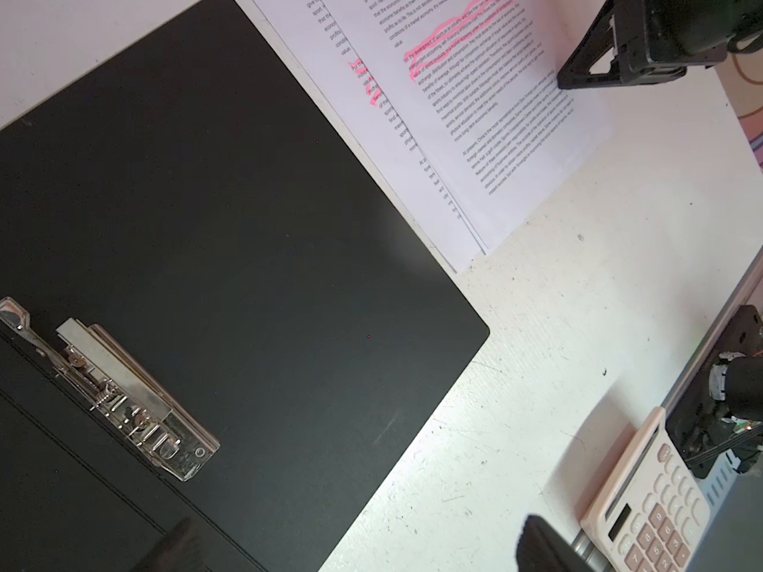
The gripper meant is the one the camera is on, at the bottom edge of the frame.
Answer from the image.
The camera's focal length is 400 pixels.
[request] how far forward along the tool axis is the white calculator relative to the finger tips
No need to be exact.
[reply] 0.17 metres
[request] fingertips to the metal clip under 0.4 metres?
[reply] Yes
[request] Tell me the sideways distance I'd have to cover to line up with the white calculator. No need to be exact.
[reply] Right by 0.26 metres
